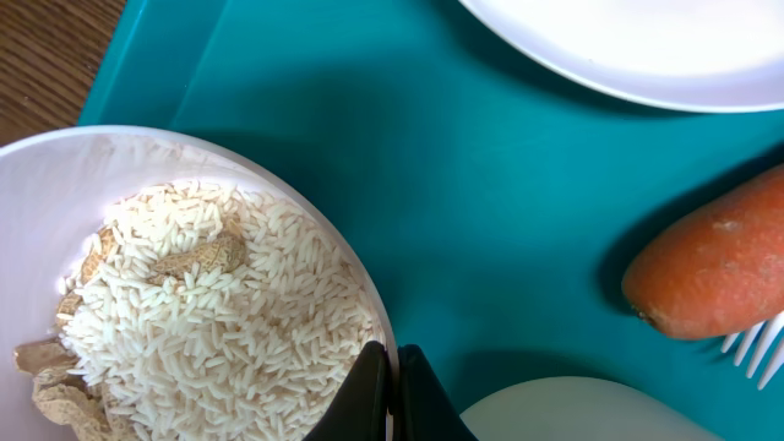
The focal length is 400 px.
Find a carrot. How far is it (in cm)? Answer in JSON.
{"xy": [703, 277], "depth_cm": 9.8}
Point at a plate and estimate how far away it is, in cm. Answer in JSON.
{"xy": [681, 55], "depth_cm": 10.8}
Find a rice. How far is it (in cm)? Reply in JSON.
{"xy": [222, 350], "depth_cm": 11.7}
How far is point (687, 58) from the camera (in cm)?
10.8
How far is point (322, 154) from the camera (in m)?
0.12
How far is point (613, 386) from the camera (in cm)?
12.8
